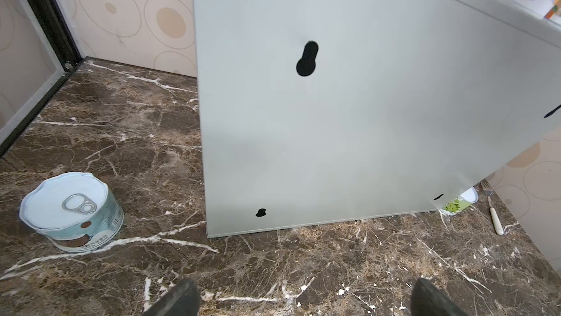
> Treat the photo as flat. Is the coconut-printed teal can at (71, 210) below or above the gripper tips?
above
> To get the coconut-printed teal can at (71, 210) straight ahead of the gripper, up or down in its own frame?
down
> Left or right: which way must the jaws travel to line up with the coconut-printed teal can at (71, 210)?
left
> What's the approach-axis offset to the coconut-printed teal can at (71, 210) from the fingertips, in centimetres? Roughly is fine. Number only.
14
